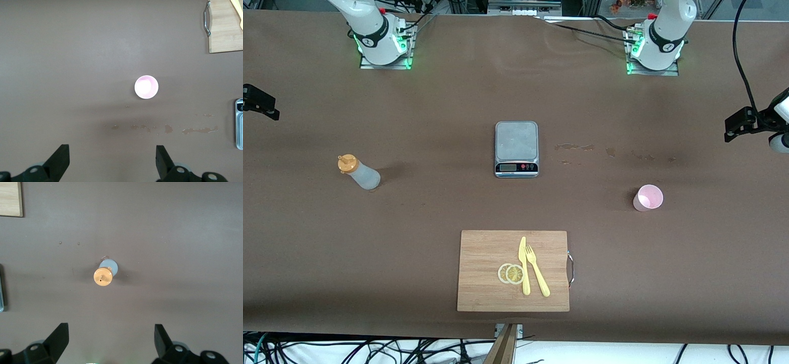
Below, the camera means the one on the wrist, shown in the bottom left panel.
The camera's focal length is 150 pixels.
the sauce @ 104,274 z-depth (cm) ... 41.2
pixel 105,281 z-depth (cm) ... 41.6
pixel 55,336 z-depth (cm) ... 12.1
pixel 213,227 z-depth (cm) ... 53.4
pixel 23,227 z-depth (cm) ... 54.4
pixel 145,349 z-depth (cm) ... 64.1
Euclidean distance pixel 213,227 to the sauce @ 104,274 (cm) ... 43.8
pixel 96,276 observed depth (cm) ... 41.4
